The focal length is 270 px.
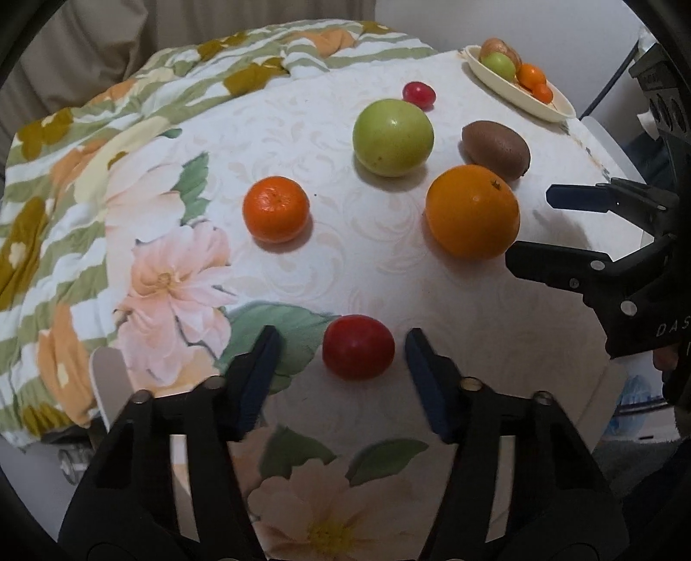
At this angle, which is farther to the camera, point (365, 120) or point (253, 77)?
point (253, 77)

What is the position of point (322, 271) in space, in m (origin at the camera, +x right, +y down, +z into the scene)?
(-0.012, 0.004, 0.147)

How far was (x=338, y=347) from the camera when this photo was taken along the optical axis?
0.354 ft

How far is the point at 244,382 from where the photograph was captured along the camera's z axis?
7.6cm

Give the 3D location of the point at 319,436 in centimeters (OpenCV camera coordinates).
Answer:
(-1.2, 8.5, 11.0)

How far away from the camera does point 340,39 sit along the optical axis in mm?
663

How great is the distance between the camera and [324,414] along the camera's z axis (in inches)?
4.55

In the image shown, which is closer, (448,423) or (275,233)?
(448,423)

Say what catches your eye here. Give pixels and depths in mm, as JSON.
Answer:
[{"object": "counter", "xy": [389, 268], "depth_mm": 150}, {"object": "red tomato", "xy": [359, 348], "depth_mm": 107}]

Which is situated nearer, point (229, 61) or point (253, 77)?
point (253, 77)

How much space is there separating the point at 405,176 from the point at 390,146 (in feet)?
0.135

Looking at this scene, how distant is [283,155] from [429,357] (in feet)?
0.548

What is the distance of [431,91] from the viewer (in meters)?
0.210

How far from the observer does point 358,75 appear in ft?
0.812

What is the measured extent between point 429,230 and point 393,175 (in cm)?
4.2

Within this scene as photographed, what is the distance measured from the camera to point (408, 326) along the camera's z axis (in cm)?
13.7

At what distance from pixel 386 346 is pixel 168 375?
0.119 m

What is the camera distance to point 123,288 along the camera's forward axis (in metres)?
0.130
